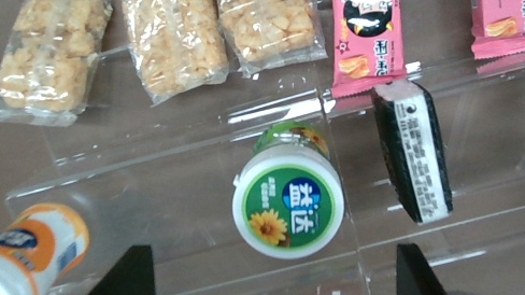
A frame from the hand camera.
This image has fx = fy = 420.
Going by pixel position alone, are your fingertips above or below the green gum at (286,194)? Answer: below
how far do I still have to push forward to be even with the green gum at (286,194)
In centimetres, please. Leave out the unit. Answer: 4.7
